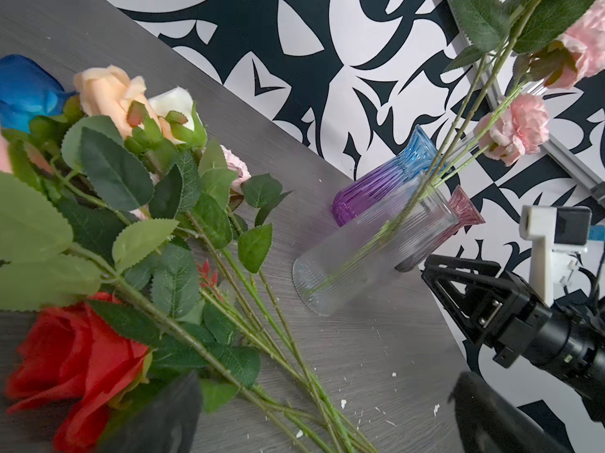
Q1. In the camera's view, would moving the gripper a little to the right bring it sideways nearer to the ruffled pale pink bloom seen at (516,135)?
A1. yes

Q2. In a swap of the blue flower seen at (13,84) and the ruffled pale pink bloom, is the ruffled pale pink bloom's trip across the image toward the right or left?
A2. left

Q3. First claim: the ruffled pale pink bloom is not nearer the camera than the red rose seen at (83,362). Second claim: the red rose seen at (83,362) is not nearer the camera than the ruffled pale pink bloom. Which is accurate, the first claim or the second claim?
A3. the first claim

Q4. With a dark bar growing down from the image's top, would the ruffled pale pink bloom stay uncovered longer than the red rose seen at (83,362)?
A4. no

